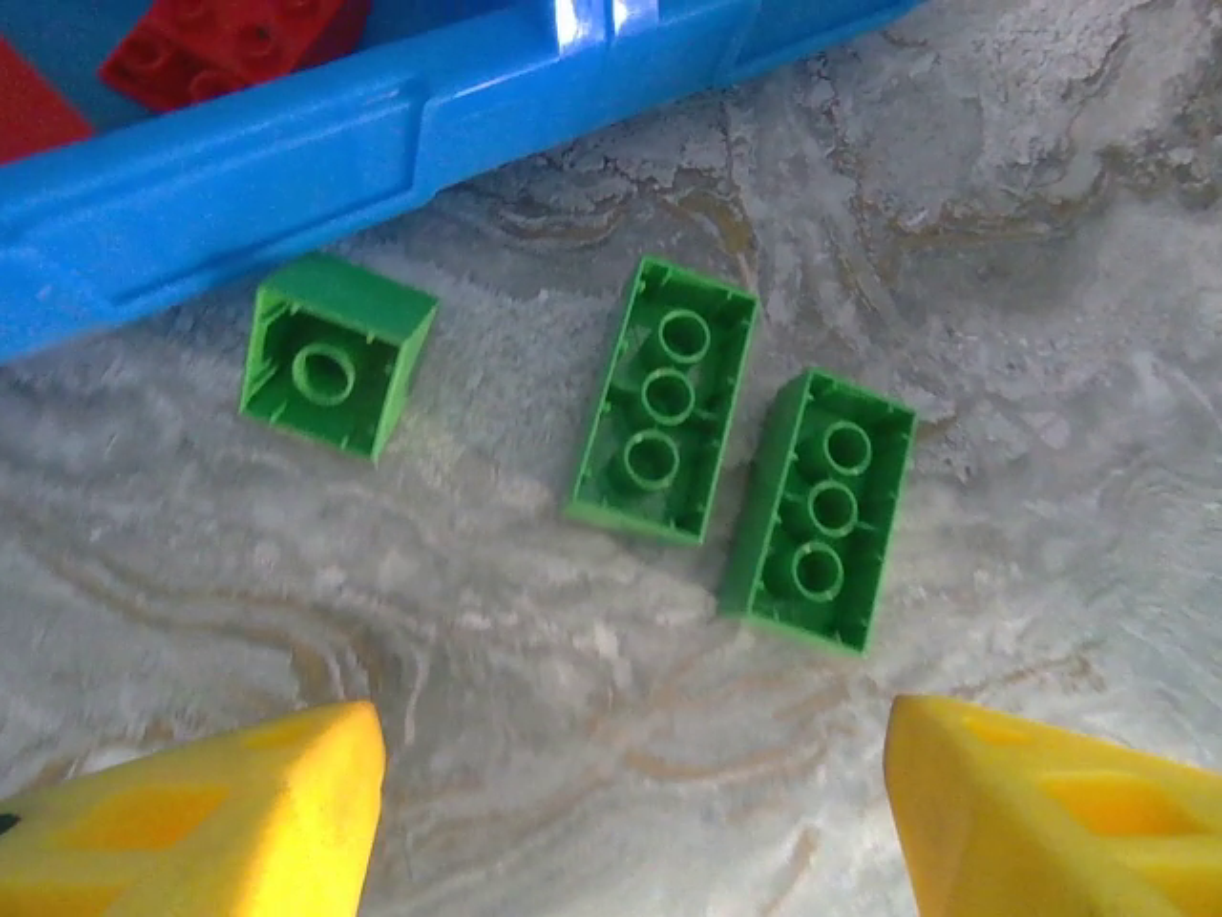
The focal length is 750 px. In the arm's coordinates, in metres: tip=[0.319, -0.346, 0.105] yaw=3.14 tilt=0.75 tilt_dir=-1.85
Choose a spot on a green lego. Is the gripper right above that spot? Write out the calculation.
Green lego: at (337, 335)
Spot straight below the gripper: (538, 706)
Error right in the picture ≈ -0.049 m
Error up in the picture ≈ 0.077 m
Picture right, in the arm's axes = (cos(yaw), sin(yaw)) = (cos(3.14), sin(3.14)) = (-1.000, 0.002)
Picture up, in the arm's axes = (-sin(yaw), cos(yaw)) = (-0.002, -1.000)
Move = error right * picture right + error up * picture up = -0.049 * (-1.000, 0.002) + 0.077 * (-0.002, -1.000) = (0.049, -0.077) m
Goal = tip + move = (0.319, -0.346) + (0.049, -0.077) = (0.368, -0.423) m
Length of the move = sqrt(0.049^2 + (-0.077)^2) = 0.091 m
Lined up (within 0.02 m)? 0.091 >= 0.02, so no
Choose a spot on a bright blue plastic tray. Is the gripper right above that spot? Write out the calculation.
Bright blue plastic tray: at (128, 220)
Spot straight below the gripper: (538, 706)
Error right in the picture ≈ -0.081 m
Error up in the picture ≈ 0.083 m
Picture right, in the arm's axes = (cos(yaw), sin(yaw)) = (cos(3.14), sin(3.14)) = (-1.000, 0.002)
Picture up, in the arm's axes = (-sin(yaw), cos(yaw)) = (-0.002, -1.000)
Move = error right * picture right + error up * picture up = -0.081 * (-1.000, 0.002) + 0.083 * (-0.002, -1.000) = (0.081, -0.083) m
Goal = tip + move = (0.319, -0.346) + (0.081, -0.083) = (0.400, -0.429) m
Length of the move = sqrt(0.081^2 + (-0.083)^2) = 0.116 m
Lined up (within 0.02 m)? 0.116 >= 0.02, so no
